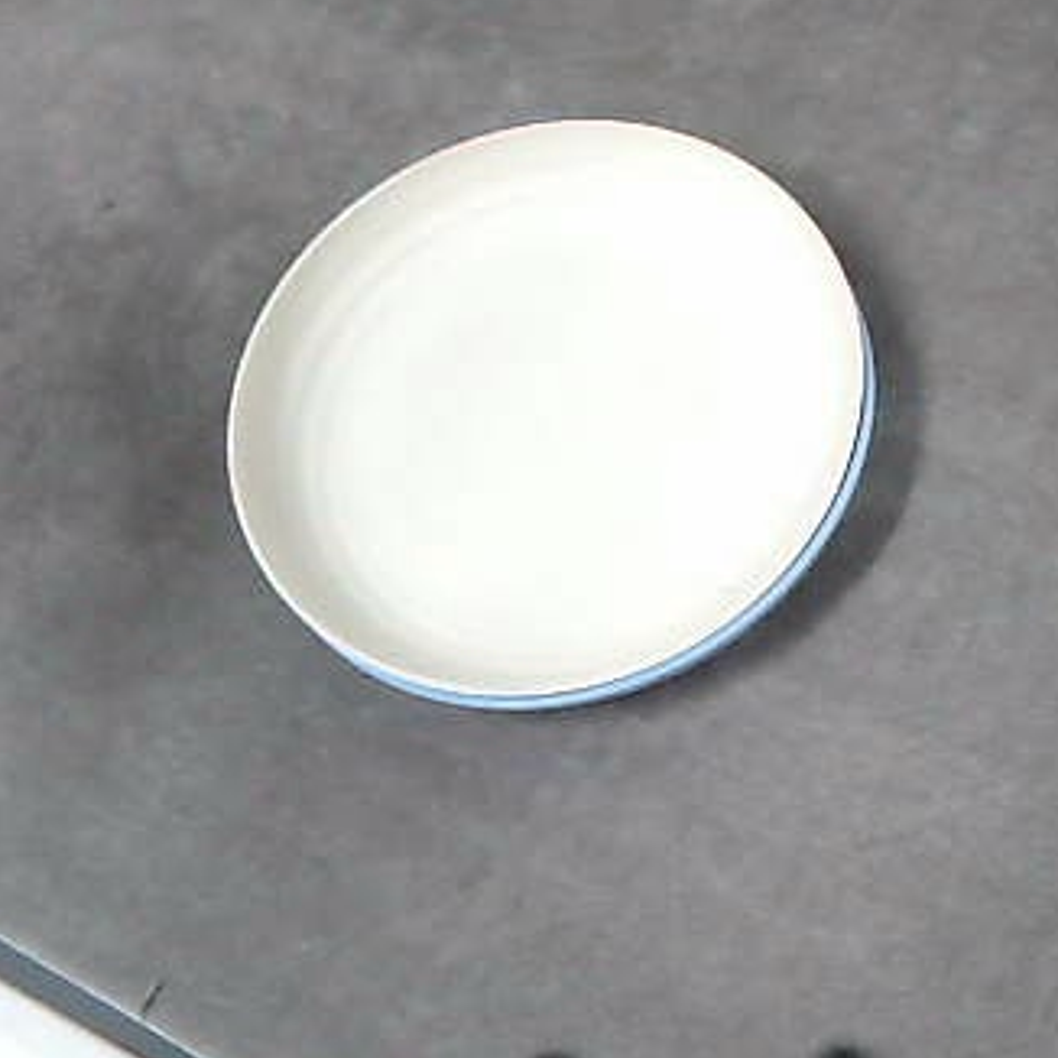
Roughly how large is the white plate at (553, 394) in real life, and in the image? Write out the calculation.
Physical span ≈ 20.1 cm
Opposite edges: (258, 561), (839, 270)
Span in the image = √((839 - 258)² + (561 - 270)²) = 650 px
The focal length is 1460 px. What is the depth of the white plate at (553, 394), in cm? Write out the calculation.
Distance from the camera = focal length × physical span / span in the image = 1460 × 20.1 / 650 = 45.1 cm
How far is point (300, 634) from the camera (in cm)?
47.8
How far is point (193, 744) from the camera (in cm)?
46.9
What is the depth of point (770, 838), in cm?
41.5
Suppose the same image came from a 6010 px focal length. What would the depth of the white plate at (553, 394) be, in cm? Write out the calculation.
Distance from the camera = focal length × physical span / span in the image = 6010 × 20.1 / 650 = 185.8 cm
